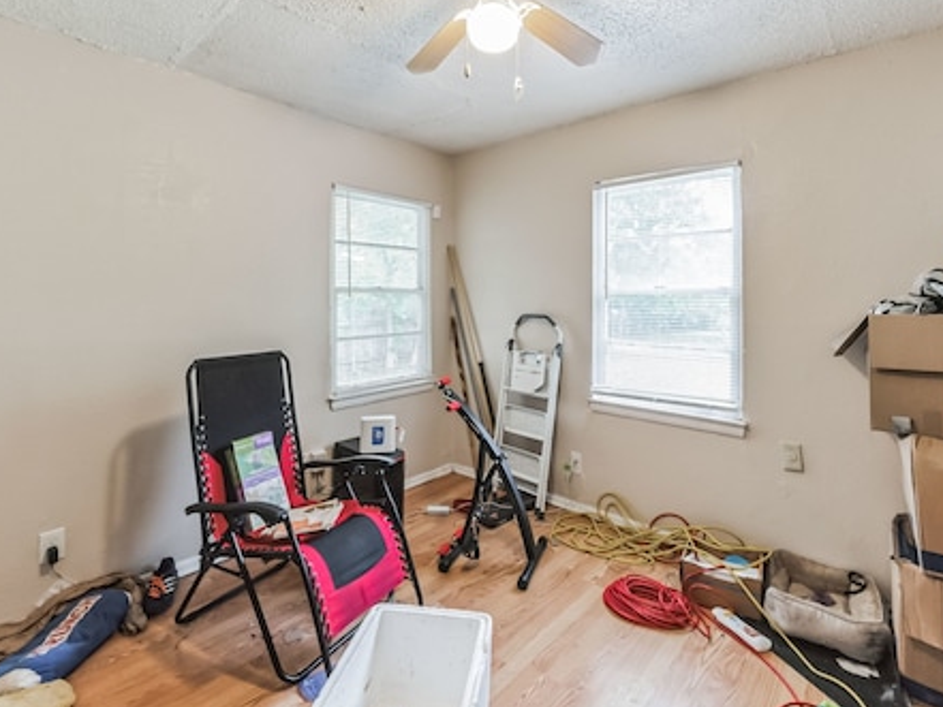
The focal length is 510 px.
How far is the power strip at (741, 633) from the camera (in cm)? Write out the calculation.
Edge pixels: (711, 609), (770, 651)
Actual span: about 27.0 cm
Span in the image = sqrt((770 - 711)^2 + (651 - 609)^2) = 72 px
Depth = focal length * actual span / span in the image = 510 * 27.0 / 72 = 191.2 cm
